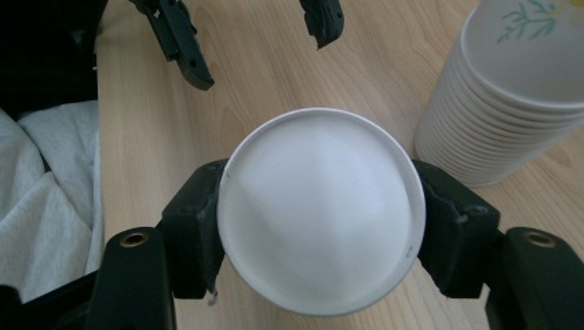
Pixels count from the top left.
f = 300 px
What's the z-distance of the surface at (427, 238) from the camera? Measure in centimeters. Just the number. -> 8
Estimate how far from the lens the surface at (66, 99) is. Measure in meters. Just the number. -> 0.33
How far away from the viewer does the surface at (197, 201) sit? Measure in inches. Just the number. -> 3
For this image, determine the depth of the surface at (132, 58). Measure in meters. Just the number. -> 0.32
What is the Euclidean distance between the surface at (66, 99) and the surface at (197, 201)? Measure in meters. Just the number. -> 0.36
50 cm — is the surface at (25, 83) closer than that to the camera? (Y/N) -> Y
